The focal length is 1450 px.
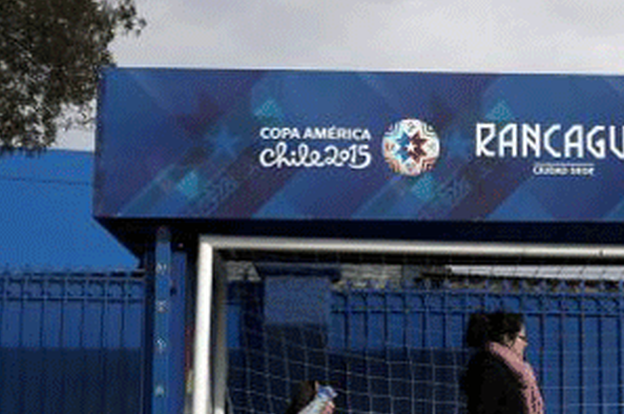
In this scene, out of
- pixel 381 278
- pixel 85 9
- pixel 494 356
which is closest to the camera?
pixel 494 356

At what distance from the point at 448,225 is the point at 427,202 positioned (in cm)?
24

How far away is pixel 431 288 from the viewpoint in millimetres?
11657

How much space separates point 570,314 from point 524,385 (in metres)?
3.58

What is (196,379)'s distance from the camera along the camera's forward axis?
8.87m

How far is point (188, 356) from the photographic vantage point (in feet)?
31.2

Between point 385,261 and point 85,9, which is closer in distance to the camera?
point 385,261

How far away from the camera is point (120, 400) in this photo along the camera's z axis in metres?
11.8

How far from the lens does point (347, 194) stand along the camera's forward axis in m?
8.67

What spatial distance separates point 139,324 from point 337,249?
338cm

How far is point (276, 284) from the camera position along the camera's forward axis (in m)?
11.3

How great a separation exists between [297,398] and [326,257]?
153cm

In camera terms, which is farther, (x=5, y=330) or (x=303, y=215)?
(x=5, y=330)

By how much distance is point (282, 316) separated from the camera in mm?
11309

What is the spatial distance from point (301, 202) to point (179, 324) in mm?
1508

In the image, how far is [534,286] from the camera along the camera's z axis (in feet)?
38.4

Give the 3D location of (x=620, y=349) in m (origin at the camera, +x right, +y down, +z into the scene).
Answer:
(2.46, 1.14, 11.45)

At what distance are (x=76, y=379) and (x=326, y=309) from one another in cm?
213

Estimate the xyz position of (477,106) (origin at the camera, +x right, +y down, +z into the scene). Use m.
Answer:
(1.00, -0.61, 8.73)

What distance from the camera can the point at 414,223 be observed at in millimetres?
8731

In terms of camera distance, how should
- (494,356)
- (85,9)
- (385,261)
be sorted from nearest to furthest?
1. (494,356)
2. (385,261)
3. (85,9)

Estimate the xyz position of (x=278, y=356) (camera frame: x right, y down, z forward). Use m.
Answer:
(-0.26, 1.15, 11.30)
